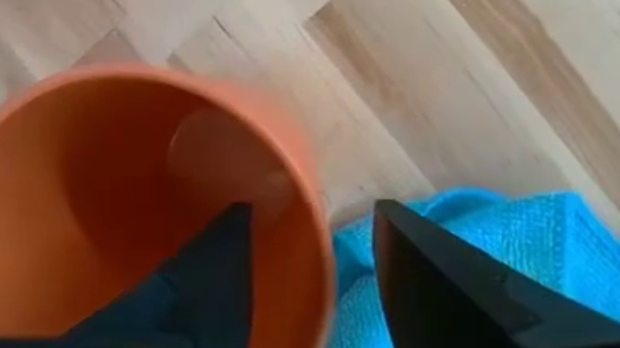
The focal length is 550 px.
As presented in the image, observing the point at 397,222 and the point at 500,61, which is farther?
the point at 500,61

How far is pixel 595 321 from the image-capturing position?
2.63 inches

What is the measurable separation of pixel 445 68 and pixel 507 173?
0.043 meters

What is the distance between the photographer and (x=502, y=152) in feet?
0.650

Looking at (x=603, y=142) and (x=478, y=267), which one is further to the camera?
(x=603, y=142)

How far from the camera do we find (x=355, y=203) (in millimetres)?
205

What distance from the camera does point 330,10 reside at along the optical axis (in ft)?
0.626

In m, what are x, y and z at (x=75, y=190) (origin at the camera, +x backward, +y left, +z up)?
(-0.144, 0.063, -0.004)

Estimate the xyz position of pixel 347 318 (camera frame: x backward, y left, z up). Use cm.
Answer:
(-18.7, -1.2, -4.7)

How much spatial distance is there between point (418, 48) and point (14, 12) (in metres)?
0.151

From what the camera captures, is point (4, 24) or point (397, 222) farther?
point (4, 24)

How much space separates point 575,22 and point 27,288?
0.184 metres

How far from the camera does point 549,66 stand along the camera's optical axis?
191 millimetres

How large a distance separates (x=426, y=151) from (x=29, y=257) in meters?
0.133

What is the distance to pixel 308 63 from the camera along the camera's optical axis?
19.5 centimetres

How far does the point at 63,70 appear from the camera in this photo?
0.201 m

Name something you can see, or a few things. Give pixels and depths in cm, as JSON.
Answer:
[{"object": "orange cup", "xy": [124, 213], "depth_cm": 17.3}, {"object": "light blue cloth", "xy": [516, 240], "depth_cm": 18.1}]

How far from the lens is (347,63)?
0.194 m
